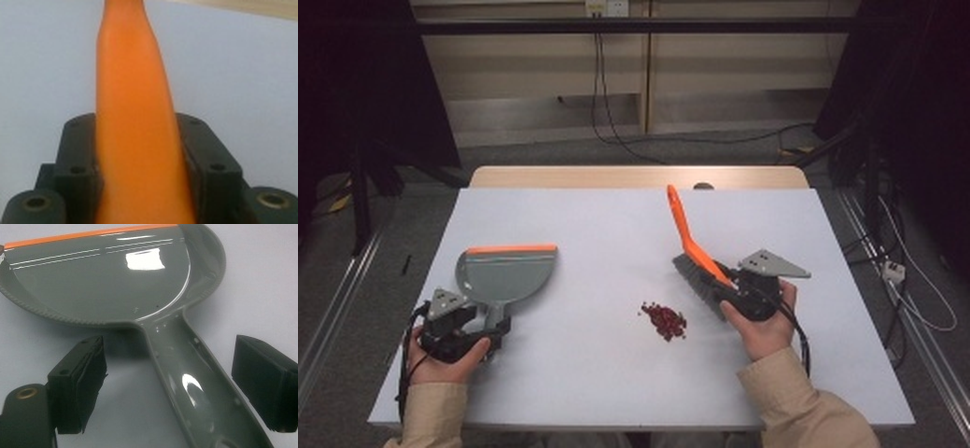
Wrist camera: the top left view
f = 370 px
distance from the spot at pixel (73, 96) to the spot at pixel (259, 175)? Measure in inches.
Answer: Around 5.4 inches.
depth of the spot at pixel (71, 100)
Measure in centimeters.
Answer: I'd say 26.0 centimeters.
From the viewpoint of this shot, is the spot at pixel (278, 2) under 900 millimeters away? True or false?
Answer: True.
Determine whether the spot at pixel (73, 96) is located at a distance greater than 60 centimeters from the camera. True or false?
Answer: False.
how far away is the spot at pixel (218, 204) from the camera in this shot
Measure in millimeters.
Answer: Roughly 78 millimeters.
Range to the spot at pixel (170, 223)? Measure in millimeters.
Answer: Somewhere near 75 millimeters.
